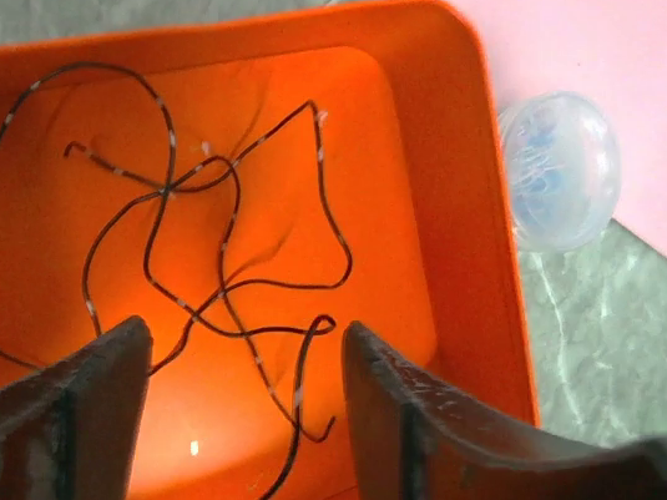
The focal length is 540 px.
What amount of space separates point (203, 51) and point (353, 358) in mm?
107

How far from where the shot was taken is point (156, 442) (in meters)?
0.20

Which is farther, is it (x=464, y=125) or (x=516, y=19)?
(x=516, y=19)

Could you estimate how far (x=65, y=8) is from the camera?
176 millimetres

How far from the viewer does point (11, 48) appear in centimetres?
12.0

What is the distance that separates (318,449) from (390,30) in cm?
16.6

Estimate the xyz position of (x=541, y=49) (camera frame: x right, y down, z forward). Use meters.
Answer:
(0.095, -0.093, 0.264)

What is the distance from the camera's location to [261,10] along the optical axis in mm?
207

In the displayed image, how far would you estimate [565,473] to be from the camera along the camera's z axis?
0.150 feet

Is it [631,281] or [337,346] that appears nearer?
[337,346]

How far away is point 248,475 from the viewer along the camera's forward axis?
0.21 meters

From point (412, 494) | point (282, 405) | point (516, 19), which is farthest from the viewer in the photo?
point (516, 19)

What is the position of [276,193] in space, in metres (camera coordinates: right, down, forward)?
(-0.023, -0.022, 0.211)

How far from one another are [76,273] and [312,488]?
13.1cm

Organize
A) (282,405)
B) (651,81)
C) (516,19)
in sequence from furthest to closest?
1. (651,81)
2. (516,19)
3. (282,405)

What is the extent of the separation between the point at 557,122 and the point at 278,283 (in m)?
0.12

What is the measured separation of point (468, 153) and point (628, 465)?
0.16 meters

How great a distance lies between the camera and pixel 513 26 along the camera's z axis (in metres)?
0.26

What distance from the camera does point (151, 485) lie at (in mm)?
195

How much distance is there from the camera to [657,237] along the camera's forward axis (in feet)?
1.00

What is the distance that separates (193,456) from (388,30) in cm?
17.4

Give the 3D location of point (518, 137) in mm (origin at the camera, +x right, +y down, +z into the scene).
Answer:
(68, -42, 212)
